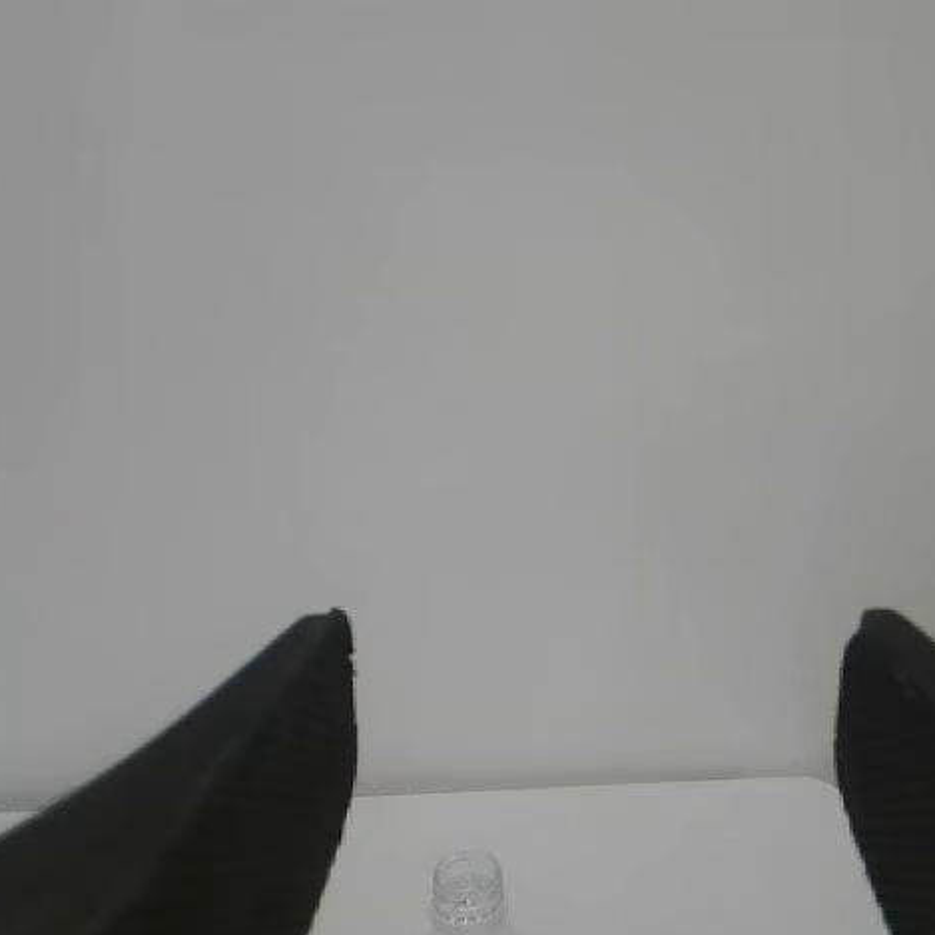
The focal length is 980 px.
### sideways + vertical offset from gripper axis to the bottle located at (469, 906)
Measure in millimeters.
Go 46 millimeters left and 259 millimeters down.

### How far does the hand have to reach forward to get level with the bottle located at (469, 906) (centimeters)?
Around 18.3 centimeters forward.

